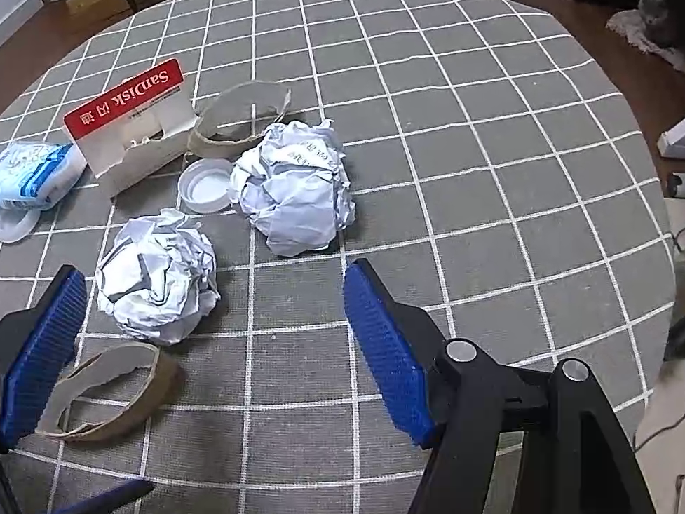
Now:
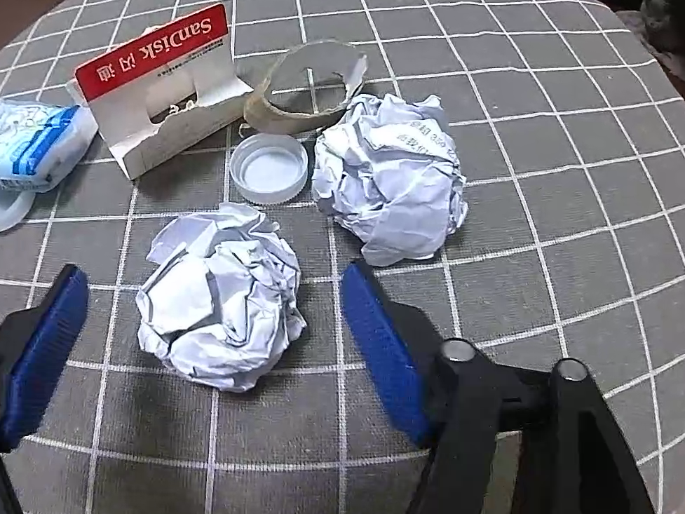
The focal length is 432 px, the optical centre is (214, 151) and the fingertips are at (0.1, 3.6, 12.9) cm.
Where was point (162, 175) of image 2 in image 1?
[135, 194]
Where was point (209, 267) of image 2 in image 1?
[140, 250]
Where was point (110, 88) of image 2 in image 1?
[91, 130]
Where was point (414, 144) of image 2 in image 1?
[299, 159]
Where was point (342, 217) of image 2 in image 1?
[249, 217]
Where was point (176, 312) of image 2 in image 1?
[118, 281]
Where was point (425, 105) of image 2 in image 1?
[319, 127]
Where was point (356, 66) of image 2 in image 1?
[285, 99]
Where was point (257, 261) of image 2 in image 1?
[172, 245]
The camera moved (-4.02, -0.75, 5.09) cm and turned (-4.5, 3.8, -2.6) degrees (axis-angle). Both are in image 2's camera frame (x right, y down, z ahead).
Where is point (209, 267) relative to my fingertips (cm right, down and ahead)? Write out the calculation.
Match in image 1: (140, 250)
Lens distortion: small
With the camera's turn undone = (140, 250) rotated by (4.5, -3.8, 2.6) degrees = (108, 212)
Parallax in x = 108 - 209 = -101 px
Pixels from centre = 108 - 214 = -106 px
Depth = (focal length * move right - pixels from centre * move ahead) / parallax = (432 * (-4.02) - (-106) * 5.09) / (-101) = (-1736.64 - (-539.54)) / (-101) = -1197.1 / (-101) = 11.9 cm
Right of the camera = (x - centre x) * depth / focal length = (209 - 214) * 11.9 / 432 = -0.1 cm
Down from the camera = (y - centre y) * depth / focal length = (267 - 151) * 11.9 / 432 = 3.2 cm
Offset = (right, down, depth) - fingertips = (-0.1, 3.2, 11.9) - (0.1, 3.6, 12.9) = (-0.2, -0.4, -1.0) cm
Between the fingers? yes
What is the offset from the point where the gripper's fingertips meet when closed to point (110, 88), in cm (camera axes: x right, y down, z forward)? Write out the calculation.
Match in image 1: (91, 130)
Lens distortion: small
With the camera's turn undone = (91, 130) rotated by (4.5, -3.8, 2.6) degrees = (60, 89)
Parallax in x = 60 - 110 = -50 px
Pixels from centre = 60 - 214 = -154 px
Depth = (focal length * move right - pixels from centre * move ahead) / parallax = (432 * (-4.02) - (-154) * 5.09) / (-50) = (-1736.64 - (-783.86)) / (-50) = -952.78 / (-50) = 19.1 cm
Right of the camera ~ -4.7 cm
Down from the camera ~ -2.9 cm
Offset = (right, down, depth) - fingertips = (-4.7, -2.9, 19.1) - (0.1, 3.6, 12.9) = (-4.8, -6.5, 6.2) cm
Between the fingers? no
